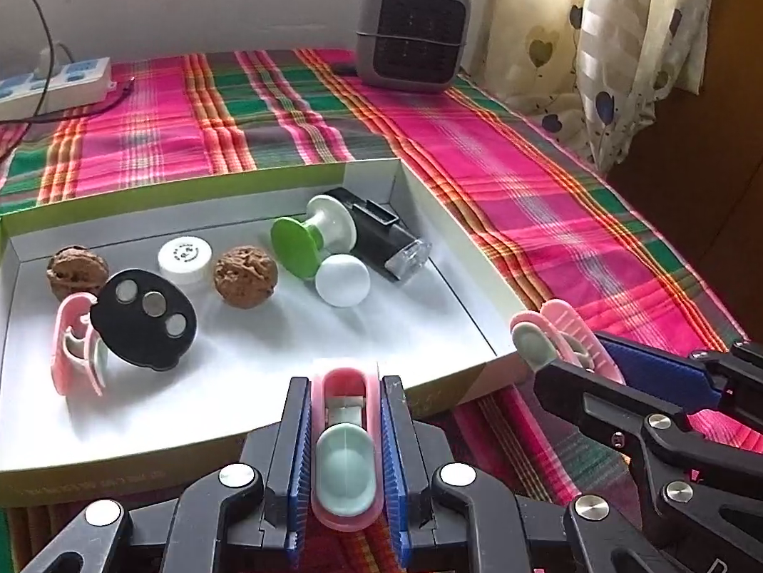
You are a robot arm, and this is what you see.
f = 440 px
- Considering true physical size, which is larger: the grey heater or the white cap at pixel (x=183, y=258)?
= grey heater
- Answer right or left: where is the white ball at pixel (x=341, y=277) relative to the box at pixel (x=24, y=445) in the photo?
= right
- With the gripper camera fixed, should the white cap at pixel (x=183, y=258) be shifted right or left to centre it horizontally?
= right
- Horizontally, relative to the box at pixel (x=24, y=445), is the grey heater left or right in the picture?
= right
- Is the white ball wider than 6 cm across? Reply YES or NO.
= NO
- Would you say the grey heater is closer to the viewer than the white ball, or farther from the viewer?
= farther
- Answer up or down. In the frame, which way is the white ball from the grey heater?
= down
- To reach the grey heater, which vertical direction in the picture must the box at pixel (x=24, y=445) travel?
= up
